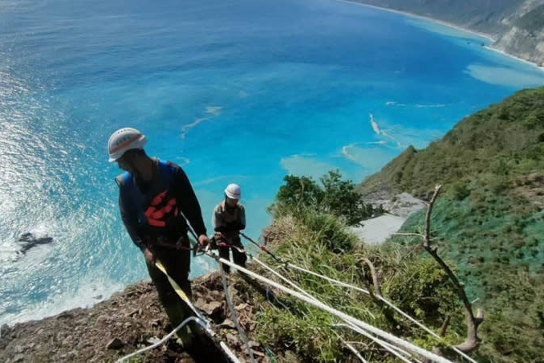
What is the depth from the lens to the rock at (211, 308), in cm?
421.9
